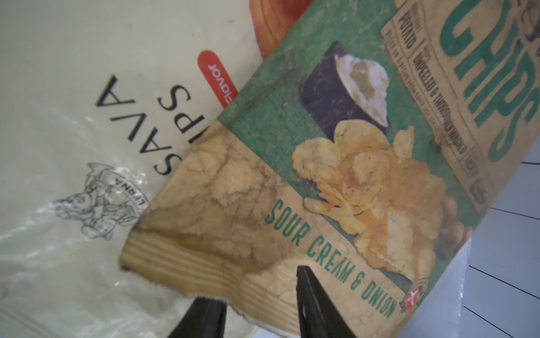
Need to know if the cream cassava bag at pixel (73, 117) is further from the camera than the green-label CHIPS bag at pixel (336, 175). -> Nope
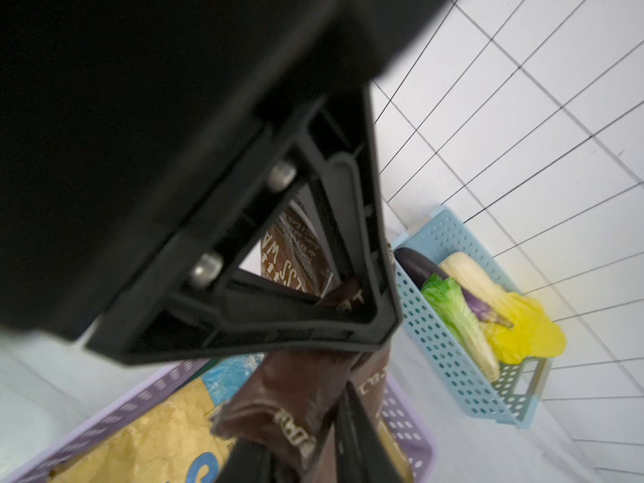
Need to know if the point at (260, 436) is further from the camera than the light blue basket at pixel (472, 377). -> Nope
